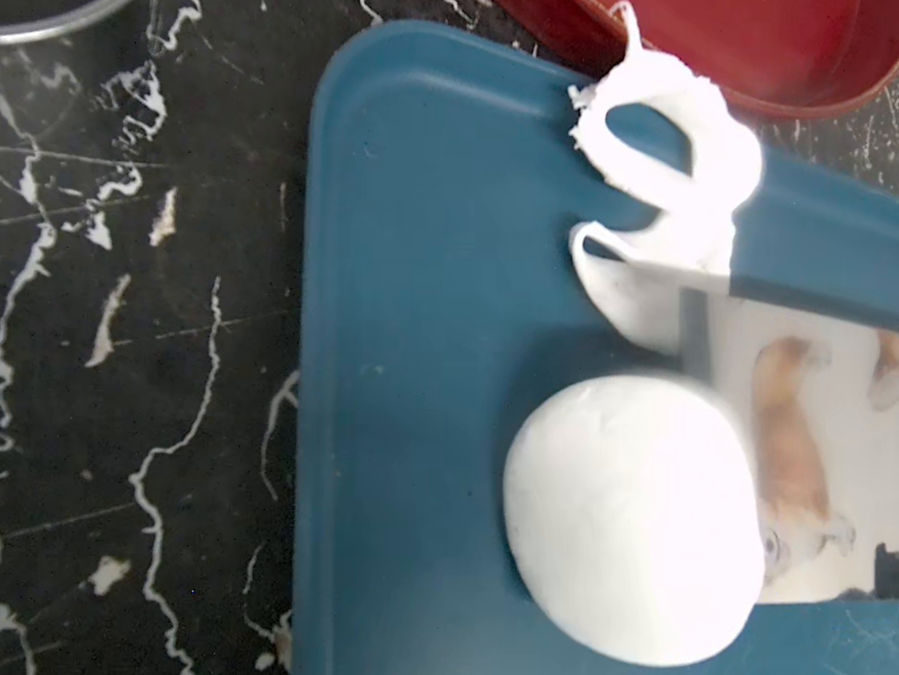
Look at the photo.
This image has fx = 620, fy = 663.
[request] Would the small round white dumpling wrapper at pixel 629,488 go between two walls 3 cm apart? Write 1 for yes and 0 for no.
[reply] 0
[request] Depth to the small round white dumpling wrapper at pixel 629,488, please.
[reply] 6 in
